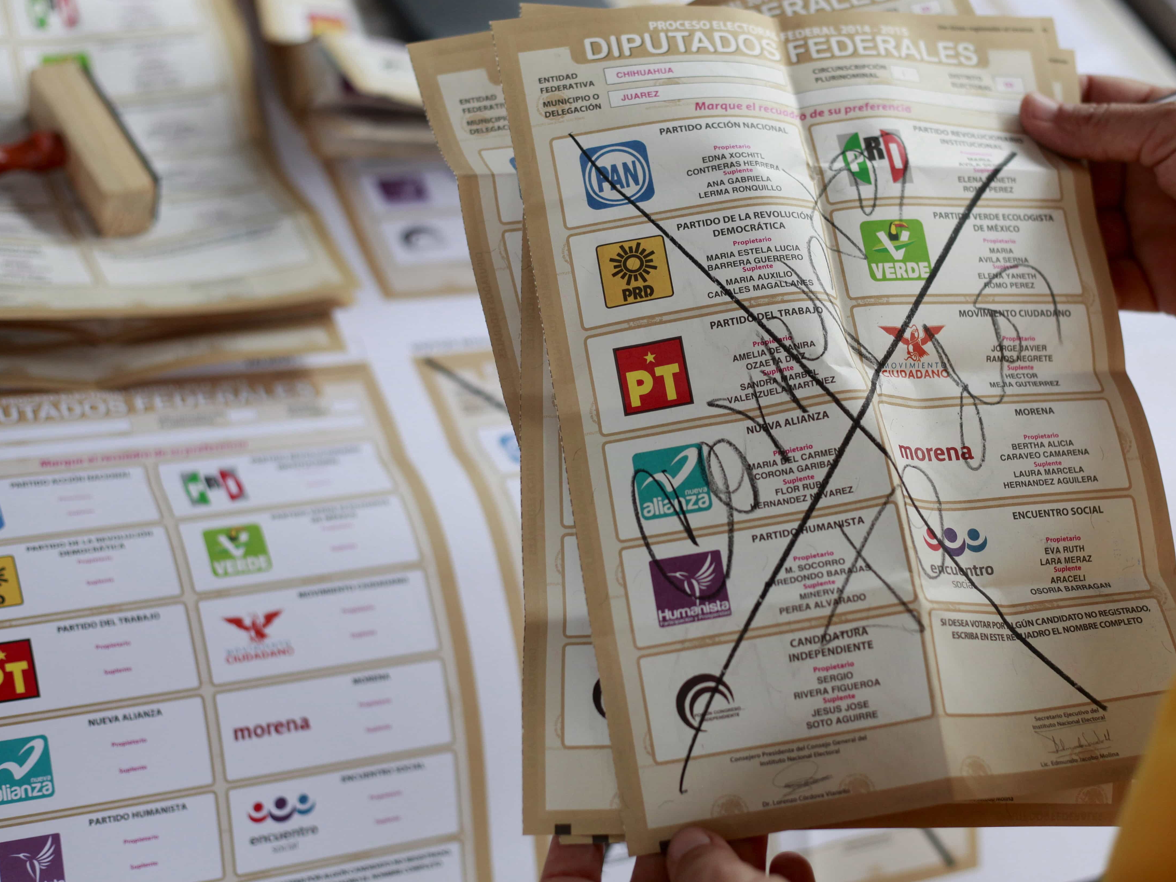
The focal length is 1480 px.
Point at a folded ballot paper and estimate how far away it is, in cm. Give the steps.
Position in the image: (811, 416)
Opposite edges: (698, 10), (924, 821)
Span in pixels = sqrt((924 - 698)^2 + (821 - 10)^2) = 842 px
Real span ≈ 26.9 cm
Depth = focal length * real span / span in pixels = 1480 * 26.9 / 842 = 47.3 cm
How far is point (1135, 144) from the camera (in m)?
0.557
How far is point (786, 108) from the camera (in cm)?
50.7
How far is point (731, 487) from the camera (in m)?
0.460
